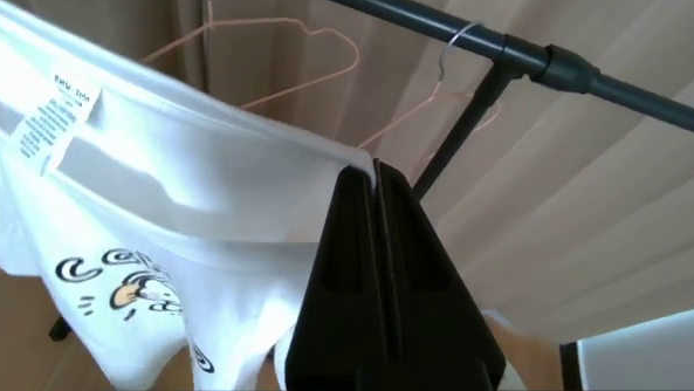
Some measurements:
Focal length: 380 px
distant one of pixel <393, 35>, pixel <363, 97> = pixel <363, 97>
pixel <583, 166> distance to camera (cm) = 77
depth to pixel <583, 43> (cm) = 58
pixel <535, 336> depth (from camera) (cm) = 155
